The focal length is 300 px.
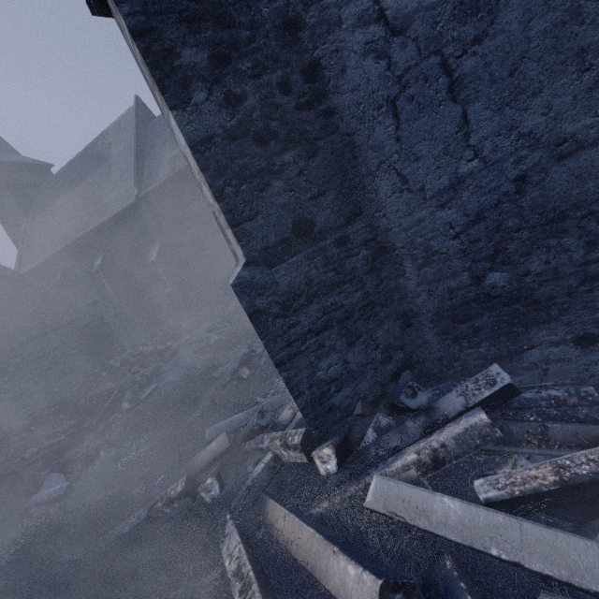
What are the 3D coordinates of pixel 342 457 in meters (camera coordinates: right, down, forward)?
(0.38, 1.40, 2.67)

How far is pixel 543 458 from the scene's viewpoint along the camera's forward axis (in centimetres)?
227

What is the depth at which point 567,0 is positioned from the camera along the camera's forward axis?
6.36ft

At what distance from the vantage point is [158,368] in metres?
10.1

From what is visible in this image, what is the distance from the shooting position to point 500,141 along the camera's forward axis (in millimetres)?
2297

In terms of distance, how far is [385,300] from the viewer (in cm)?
290

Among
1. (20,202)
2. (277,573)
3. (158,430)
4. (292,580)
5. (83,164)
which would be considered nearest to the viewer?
(292,580)

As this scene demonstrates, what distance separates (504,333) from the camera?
2791 millimetres

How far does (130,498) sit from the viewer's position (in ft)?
12.6

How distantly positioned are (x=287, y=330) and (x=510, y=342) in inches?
82.2

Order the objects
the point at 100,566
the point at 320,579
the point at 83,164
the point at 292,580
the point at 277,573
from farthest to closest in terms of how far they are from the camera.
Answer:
the point at 83,164 → the point at 100,566 → the point at 277,573 → the point at 292,580 → the point at 320,579

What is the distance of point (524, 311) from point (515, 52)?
1982mm

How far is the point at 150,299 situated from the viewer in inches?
741

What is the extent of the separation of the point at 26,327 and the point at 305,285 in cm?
1457

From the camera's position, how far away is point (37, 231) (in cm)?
2164

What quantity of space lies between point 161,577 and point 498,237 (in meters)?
4.05

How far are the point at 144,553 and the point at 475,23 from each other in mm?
5199

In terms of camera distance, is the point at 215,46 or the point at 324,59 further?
the point at 324,59

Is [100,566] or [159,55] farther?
[100,566]

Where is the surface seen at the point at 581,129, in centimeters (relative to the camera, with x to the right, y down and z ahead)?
(201, -121, 213)

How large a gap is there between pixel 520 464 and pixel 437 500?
685mm

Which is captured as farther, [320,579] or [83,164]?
[83,164]

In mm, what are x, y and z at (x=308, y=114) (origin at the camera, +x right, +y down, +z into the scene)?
(75, -1565, 2535)
